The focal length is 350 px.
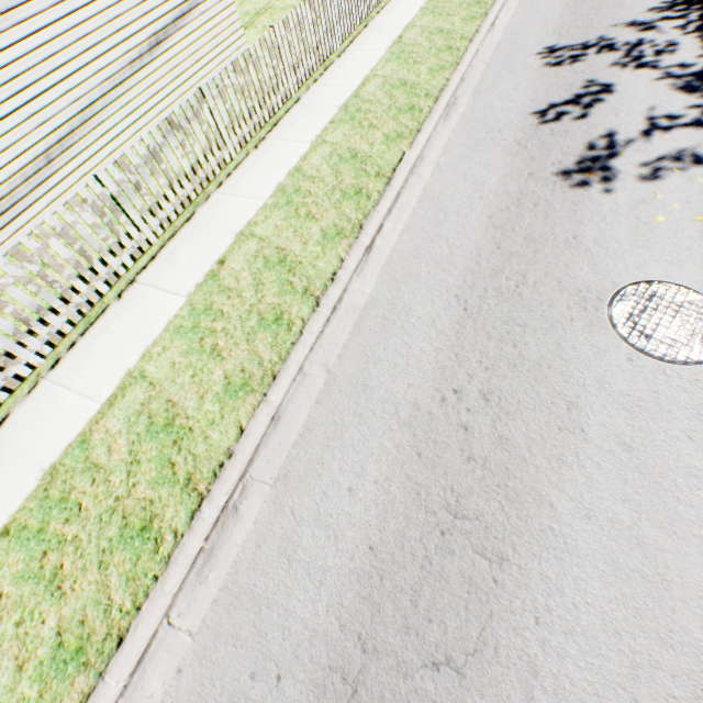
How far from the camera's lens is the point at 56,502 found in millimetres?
3746

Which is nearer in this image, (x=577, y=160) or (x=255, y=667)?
(x=255, y=667)

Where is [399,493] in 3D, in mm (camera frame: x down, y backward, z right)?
(1365, -3373, 459)

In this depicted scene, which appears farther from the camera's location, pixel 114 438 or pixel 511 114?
pixel 511 114

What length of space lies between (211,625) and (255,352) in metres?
2.72

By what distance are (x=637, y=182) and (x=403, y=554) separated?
232 inches

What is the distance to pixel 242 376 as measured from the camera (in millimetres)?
4227

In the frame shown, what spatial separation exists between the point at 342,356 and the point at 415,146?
432 centimetres

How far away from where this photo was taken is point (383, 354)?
4215 millimetres

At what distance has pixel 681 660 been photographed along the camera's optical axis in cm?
250

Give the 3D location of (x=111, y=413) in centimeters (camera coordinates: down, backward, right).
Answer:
(75, -423, -289)

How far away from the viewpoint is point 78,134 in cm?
705

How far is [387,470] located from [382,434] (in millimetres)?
373

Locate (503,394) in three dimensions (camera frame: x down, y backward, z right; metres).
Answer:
(0.46, -3.72, 1.61)

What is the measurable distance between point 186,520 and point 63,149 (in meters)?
7.72

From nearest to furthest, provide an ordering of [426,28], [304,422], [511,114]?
[304,422]
[511,114]
[426,28]

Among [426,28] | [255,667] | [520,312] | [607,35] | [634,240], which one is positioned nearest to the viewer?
[255,667]

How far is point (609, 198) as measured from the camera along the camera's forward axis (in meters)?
4.97

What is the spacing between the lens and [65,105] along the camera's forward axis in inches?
265

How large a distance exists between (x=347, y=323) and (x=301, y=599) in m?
2.95

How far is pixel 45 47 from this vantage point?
6258mm

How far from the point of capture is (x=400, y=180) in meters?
5.76

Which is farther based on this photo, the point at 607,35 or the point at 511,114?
the point at 607,35
